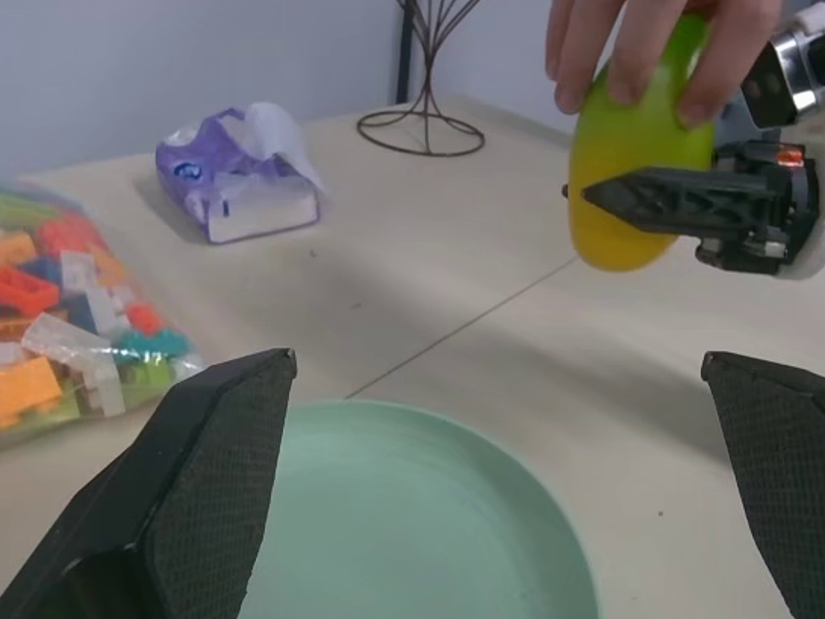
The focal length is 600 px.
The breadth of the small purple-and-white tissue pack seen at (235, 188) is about 0.104 meters.
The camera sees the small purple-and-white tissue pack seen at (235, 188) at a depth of 0.423 meters.
